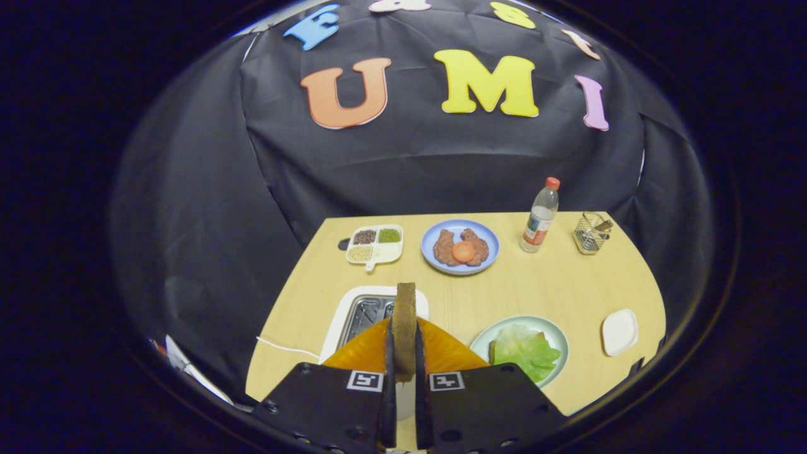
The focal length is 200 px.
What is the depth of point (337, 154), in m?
0.652
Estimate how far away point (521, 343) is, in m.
0.262
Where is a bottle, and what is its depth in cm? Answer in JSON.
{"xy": [545, 205], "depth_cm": 39.3}
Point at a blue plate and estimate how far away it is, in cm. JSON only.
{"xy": [455, 226], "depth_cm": 60.1}
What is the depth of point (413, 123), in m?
0.592
